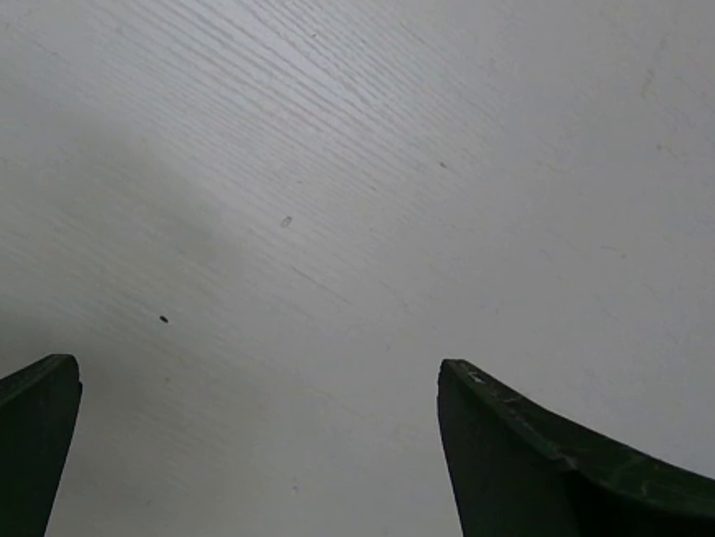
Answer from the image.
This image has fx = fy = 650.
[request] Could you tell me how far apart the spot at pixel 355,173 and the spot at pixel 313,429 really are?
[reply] 0.115 m
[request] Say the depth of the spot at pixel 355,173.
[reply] 0.280 m
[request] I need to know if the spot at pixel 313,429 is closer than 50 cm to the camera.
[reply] Yes
